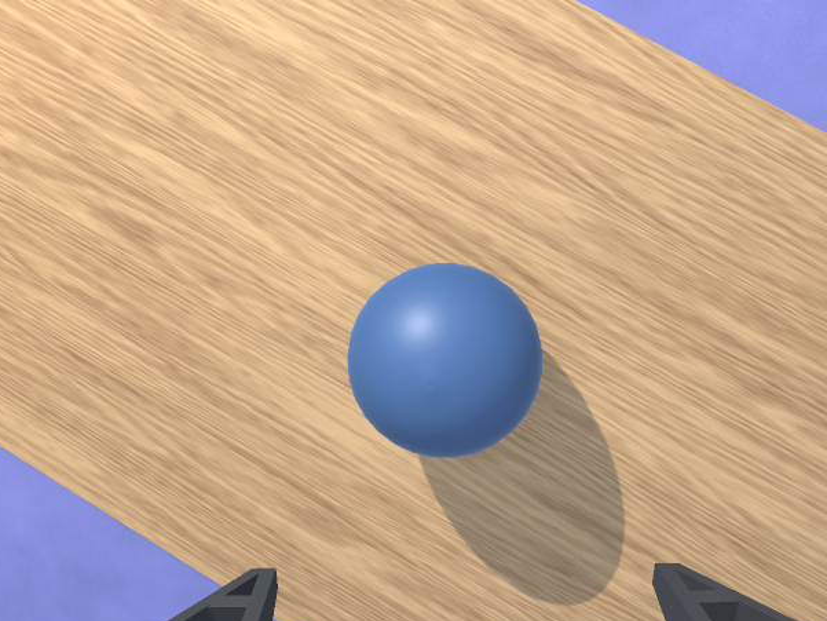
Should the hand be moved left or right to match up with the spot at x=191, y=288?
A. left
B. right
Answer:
A
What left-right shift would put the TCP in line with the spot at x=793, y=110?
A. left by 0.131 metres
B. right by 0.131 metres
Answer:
B
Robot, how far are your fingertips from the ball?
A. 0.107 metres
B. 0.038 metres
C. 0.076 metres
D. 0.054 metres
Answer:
A
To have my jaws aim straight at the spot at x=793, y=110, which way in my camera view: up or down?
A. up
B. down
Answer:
A
